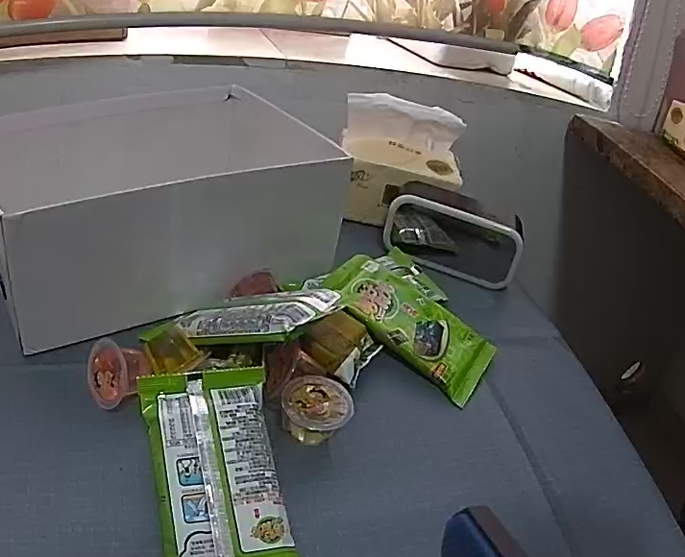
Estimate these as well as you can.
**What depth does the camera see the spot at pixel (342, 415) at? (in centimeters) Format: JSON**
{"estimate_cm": 37.2}

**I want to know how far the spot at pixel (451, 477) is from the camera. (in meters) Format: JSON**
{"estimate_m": 0.385}

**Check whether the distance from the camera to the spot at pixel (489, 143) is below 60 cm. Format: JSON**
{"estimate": false}

